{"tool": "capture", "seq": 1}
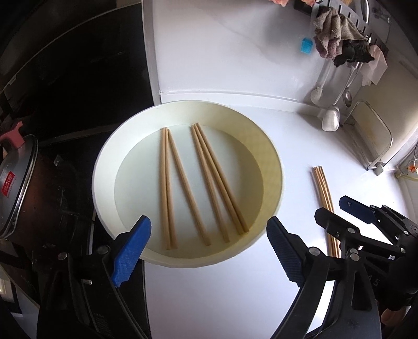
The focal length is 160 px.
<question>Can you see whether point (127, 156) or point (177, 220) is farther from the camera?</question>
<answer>That would be point (127, 156).</answer>
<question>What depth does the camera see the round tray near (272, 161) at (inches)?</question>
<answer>About 9.5 inches.</answer>
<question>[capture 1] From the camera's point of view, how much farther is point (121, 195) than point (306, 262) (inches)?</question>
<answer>Roughly 6.6 inches.</answer>
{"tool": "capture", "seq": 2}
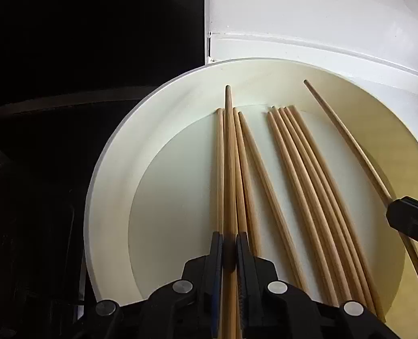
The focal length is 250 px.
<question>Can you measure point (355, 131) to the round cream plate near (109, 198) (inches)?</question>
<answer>I'd say 9.5 inches.</answer>
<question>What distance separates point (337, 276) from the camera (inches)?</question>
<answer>Looks like 6.3 inches.</answer>
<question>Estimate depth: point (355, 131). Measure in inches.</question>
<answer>Roughly 8.9 inches.</answer>
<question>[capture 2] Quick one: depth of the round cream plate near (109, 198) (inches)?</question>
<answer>The camera is 6.5 inches from the round cream plate near (109, 198).</answer>
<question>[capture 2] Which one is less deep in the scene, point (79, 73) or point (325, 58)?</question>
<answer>Should be point (79, 73).</answer>
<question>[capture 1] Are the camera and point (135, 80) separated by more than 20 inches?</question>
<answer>Nope.</answer>
